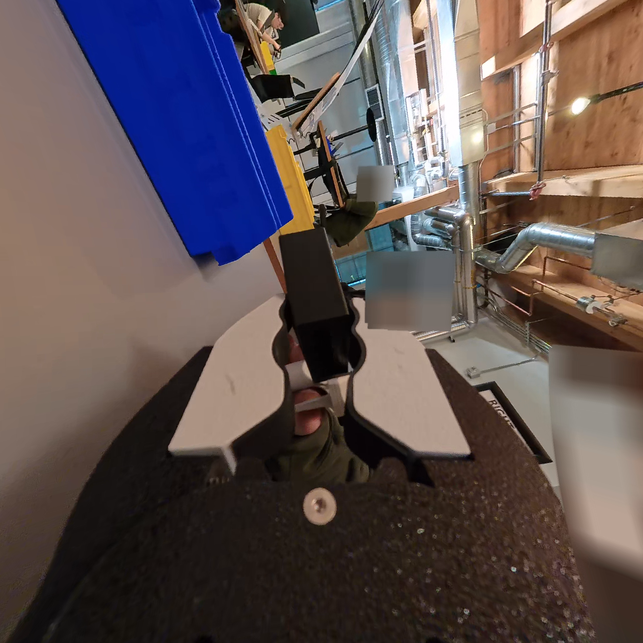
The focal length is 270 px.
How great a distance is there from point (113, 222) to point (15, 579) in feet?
0.660

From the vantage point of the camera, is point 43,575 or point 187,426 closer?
point 187,426

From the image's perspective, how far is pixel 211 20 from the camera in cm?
35.5

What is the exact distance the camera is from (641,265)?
166.4 cm

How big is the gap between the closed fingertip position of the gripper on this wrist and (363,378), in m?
0.069

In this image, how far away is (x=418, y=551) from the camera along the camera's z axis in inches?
1.72

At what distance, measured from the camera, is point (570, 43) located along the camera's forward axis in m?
2.440

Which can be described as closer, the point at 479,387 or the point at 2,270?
the point at 2,270

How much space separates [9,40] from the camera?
16.4 centimetres

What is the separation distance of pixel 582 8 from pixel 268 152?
3.173m

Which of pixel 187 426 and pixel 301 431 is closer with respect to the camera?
pixel 187 426

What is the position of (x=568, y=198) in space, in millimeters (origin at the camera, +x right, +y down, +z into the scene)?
(2668, -1328, 2910)

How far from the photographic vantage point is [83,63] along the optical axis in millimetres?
221

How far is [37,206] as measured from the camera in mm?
150

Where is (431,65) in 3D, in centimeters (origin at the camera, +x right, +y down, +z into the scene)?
(174.5, -406.2, 428.0)

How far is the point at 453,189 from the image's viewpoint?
3743 mm

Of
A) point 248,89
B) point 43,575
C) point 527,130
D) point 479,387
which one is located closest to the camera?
point 43,575

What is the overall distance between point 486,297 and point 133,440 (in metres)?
4.849

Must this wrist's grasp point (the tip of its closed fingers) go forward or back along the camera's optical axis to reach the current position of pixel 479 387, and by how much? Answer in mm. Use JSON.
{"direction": "forward", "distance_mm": 689}

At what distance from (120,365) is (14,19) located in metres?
0.229

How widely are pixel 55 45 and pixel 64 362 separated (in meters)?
0.238

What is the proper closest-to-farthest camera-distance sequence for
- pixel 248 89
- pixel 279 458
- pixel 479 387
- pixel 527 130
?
1. pixel 279 458
2. pixel 248 89
3. pixel 479 387
4. pixel 527 130

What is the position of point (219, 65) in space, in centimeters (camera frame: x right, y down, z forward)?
(-14.1, -35.5, 37.4)

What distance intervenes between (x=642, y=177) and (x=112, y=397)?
318.6 centimetres

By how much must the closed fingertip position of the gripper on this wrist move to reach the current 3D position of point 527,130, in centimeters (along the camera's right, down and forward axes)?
(245.1, -225.7, 305.8)

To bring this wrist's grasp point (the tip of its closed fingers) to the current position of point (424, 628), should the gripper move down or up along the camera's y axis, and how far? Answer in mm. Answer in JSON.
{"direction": "down", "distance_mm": 53}

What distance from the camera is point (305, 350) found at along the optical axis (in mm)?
126
